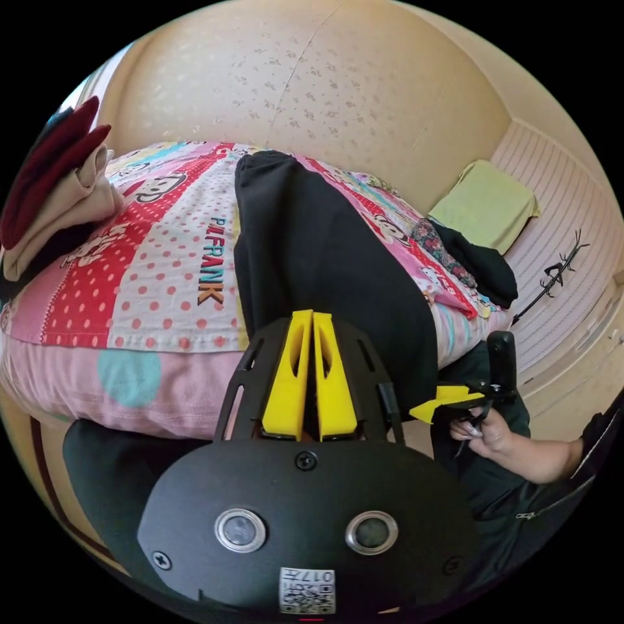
how far between point (x=183, y=440) and point (x=203, y=255)
(Unit: mm) Roughly is fine. Digits only.
195

Depth reading at point (x=184, y=279), in mm? Roughly is fine. Digits only.
149

Find the distance between point (x=183, y=440) and the camera. (Unit: mm) Roughly is fine. Digits only.
131

How far is point (x=449, y=259) from me, looking through this camera, in mm? Roughly is fine. Digits only.
563

Out of point (x=239, y=271) and point (x=371, y=180), which is closer in?
point (x=239, y=271)

Estimate how far from the lens point (x=439, y=194) is. (Unit: mm) Roughly is fine. Digits only.
1773

What distance is point (x=203, y=255) from the camera at, in mm? Roughly is fine. Digits only.
173

